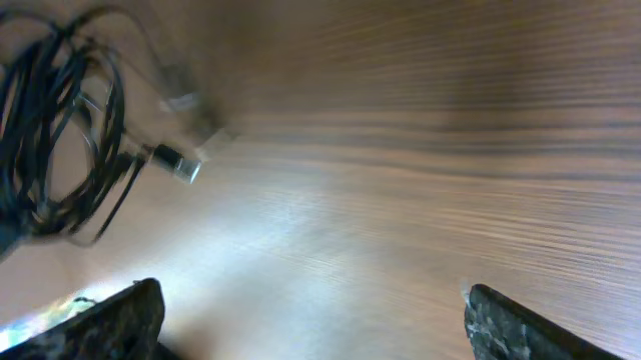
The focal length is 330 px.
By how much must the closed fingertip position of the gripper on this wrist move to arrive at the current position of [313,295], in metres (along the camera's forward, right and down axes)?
(0.145, -0.003, 0.051)

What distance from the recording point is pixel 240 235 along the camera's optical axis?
0.279 meters

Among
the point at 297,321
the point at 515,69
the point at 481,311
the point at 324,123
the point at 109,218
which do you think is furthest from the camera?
the point at 109,218

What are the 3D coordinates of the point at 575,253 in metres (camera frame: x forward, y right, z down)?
(0.125, 0.100, 0.029)

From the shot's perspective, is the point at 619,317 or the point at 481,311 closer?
the point at 481,311

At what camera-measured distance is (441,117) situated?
14.2 centimetres

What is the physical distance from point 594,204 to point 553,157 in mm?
22

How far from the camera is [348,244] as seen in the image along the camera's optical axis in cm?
20.1

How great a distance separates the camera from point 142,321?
8.4 cm

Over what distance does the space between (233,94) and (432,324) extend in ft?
0.631

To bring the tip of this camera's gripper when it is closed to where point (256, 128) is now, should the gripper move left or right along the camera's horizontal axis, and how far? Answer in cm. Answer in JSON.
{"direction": "left", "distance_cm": 4.1}

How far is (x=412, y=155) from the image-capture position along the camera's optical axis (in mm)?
156

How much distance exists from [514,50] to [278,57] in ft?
0.400

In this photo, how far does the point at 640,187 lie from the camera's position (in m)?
0.108

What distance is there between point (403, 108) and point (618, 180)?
0.271 ft

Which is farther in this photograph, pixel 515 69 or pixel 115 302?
pixel 515 69

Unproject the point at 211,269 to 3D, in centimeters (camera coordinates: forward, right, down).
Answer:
(33.7, -11.0, 9.4)

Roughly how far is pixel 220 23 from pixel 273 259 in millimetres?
175

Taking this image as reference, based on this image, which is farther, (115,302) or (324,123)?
(324,123)

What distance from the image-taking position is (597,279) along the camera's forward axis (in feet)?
0.404

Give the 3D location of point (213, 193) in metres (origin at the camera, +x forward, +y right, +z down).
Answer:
(0.286, -0.092, 0.013)

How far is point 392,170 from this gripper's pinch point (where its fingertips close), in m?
0.090

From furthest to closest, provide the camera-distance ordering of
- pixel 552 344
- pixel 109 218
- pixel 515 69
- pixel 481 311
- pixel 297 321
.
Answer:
1. pixel 109 218
2. pixel 297 321
3. pixel 515 69
4. pixel 481 311
5. pixel 552 344

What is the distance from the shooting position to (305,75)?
182 millimetres

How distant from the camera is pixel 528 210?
131mm

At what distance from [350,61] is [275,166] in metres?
0.090

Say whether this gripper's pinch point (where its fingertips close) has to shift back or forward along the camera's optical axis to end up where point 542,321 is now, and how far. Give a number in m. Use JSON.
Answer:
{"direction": "back", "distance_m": 0.025}
